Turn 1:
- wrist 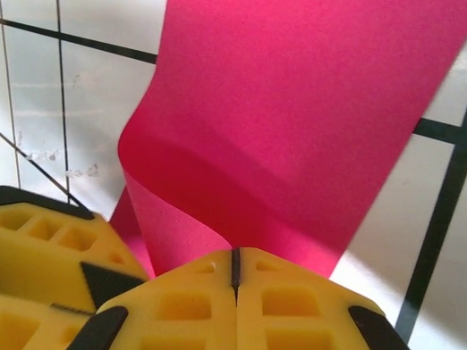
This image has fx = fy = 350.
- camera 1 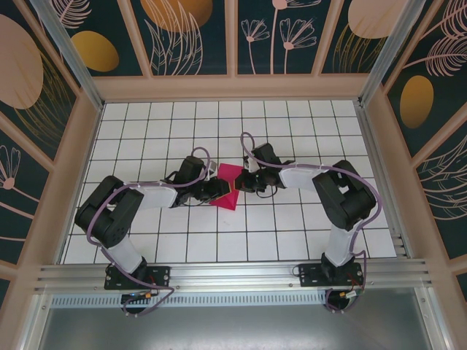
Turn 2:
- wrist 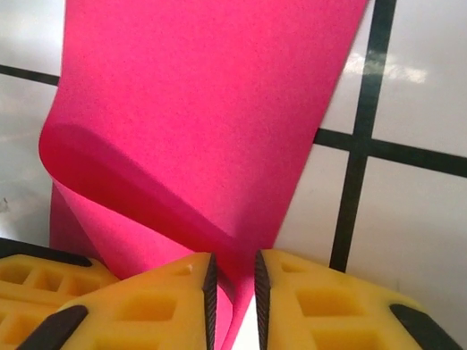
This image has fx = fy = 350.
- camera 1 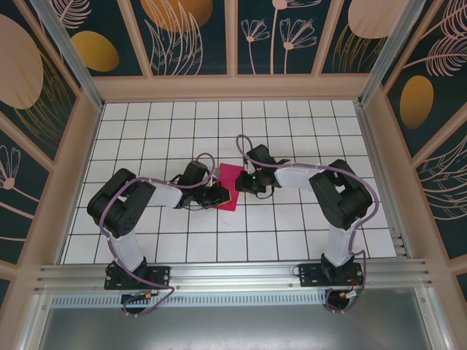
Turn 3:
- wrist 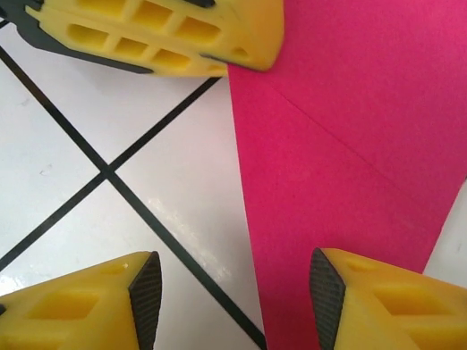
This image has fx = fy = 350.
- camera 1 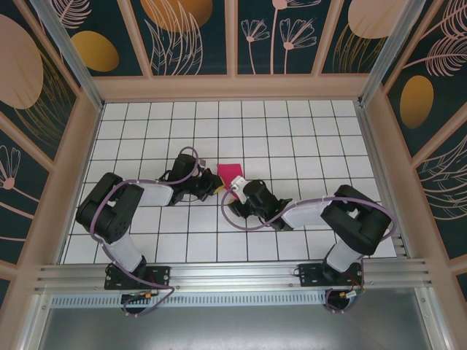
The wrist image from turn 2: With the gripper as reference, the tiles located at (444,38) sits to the right.
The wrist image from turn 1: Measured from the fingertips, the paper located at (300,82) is 0.053 m away.
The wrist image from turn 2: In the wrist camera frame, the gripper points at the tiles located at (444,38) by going up.
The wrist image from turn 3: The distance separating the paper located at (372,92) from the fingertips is 0.086 m.
